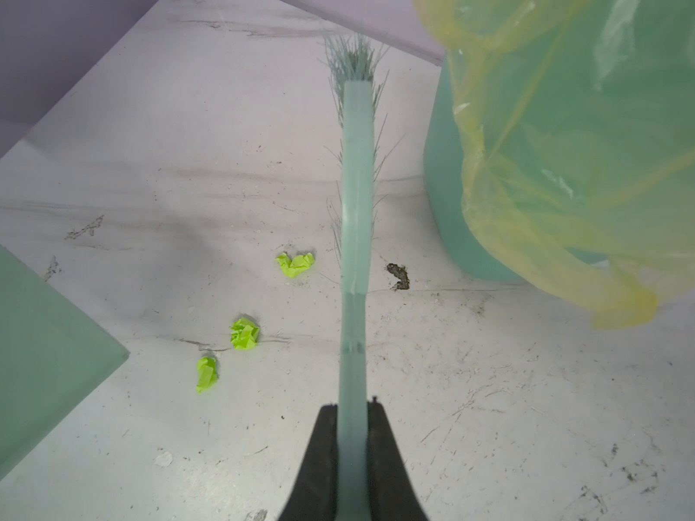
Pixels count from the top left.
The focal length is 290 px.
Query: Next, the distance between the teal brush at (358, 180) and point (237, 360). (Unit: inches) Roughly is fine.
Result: It comes to 11in.
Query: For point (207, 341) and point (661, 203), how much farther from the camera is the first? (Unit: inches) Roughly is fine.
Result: About 8in further away.
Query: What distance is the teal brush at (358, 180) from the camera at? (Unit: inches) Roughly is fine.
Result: I'd say 4in.
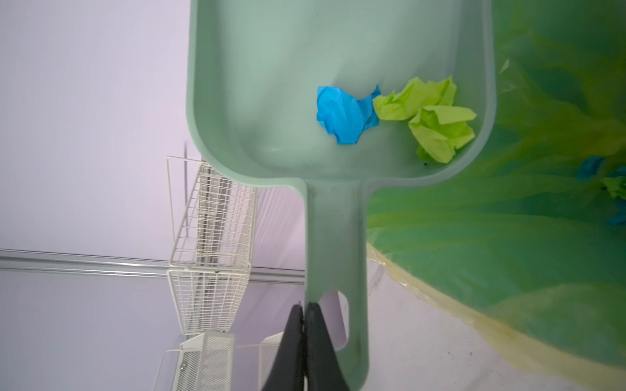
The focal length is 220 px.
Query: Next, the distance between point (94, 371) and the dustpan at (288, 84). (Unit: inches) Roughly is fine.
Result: It comes to 25in.
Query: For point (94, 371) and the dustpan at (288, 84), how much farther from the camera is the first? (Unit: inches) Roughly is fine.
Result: About 11in further away.
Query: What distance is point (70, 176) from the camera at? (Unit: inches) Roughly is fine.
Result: I'd say 14in.
